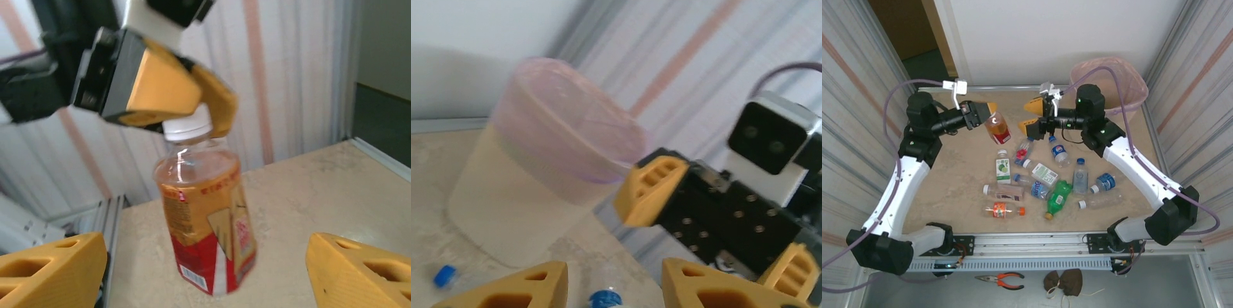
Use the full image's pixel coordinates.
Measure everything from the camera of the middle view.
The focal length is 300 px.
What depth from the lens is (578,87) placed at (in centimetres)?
61.5

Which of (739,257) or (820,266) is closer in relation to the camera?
(820,266)

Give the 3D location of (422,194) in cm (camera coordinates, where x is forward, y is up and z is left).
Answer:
(53.0, -7.2, 34.7)

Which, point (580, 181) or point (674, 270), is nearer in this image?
point (674, 270)

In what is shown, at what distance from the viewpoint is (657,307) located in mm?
61

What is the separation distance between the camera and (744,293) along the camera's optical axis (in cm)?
6.6

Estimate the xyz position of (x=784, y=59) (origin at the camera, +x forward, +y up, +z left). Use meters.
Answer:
(0.693, 0.215, -0.380)

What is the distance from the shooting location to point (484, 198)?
479 millimetres

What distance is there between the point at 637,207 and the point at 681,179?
60 mm

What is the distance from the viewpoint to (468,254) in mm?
502

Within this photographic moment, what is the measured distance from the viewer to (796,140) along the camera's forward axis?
187 millimetres

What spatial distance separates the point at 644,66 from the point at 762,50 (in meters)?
0.284

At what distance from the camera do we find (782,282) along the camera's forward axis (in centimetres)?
16.2

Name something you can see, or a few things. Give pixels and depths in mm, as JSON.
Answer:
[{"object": "pink bag", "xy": [569, 131], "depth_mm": 393}, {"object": "bin", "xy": [512, 209], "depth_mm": 471}]

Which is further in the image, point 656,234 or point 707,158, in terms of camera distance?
point 656,234

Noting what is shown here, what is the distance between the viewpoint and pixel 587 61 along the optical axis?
0.871 m

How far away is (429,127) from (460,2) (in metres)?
0.280

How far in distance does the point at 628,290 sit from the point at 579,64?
2.038ft
